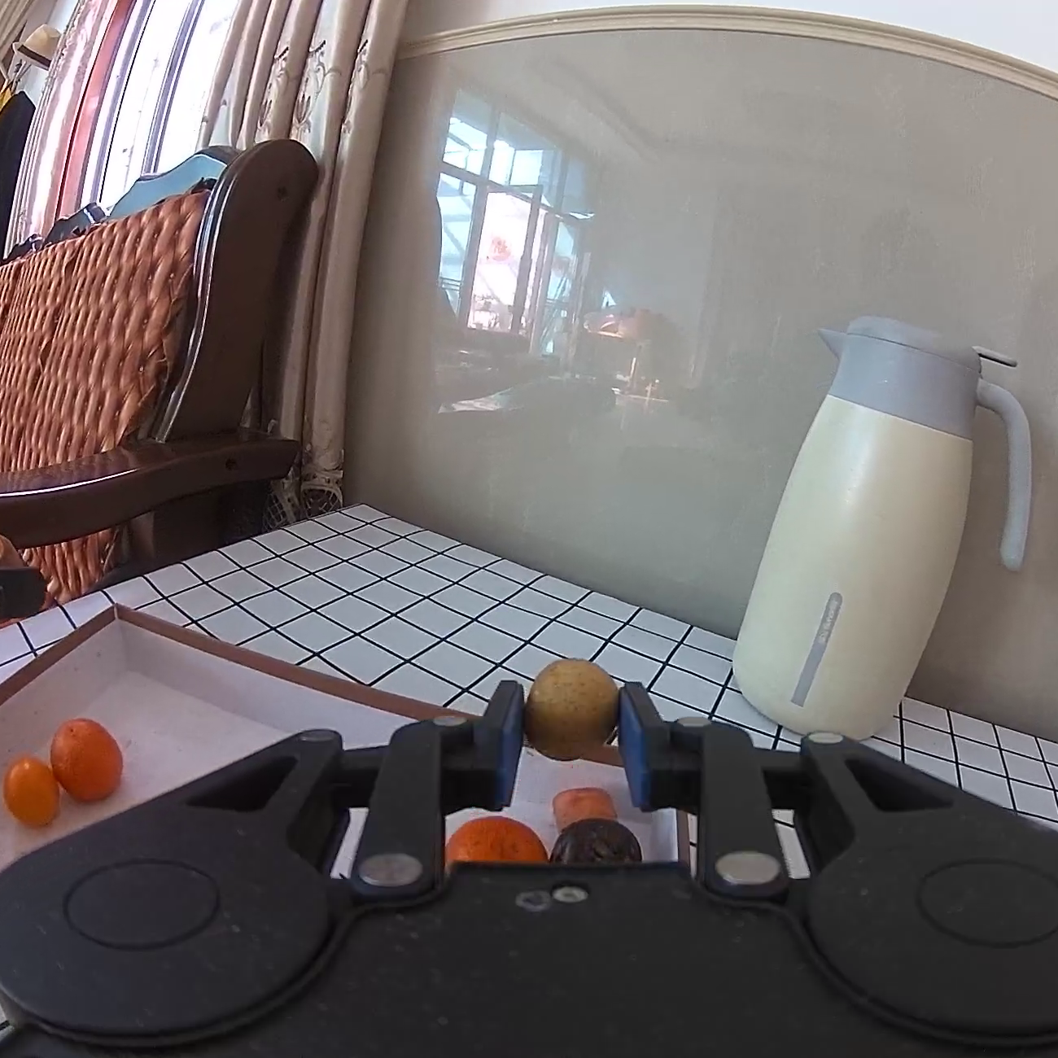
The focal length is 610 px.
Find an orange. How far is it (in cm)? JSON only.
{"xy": [86, 754], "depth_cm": 19.9}
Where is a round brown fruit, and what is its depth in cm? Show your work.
Location: (570, 718)
Edge pixels: (567, 759), (576, 659)
Apparent size = √((576 - 567)² + (759 - 659)²) = 100 px
True size ≈ 2.3 cm
Depth = focal length · true size / apparent size = 610 · 2.3 / 100 = 14.0 cm
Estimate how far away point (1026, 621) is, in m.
0.405
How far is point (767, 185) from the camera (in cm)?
41.8
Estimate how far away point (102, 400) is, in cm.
52.7
